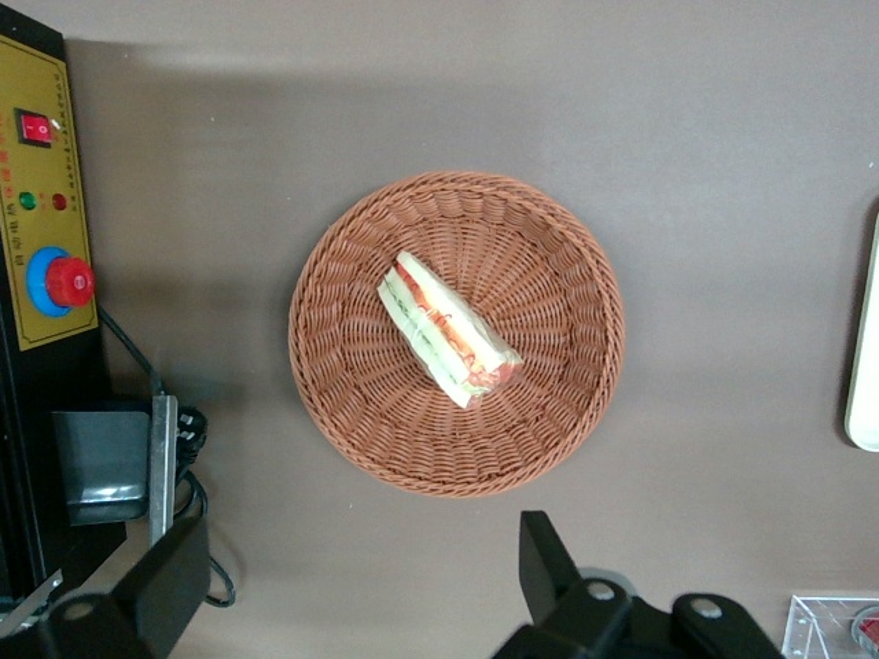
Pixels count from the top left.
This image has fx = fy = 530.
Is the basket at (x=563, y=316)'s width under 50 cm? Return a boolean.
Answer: true
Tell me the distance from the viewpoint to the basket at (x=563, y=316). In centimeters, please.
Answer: 51.2
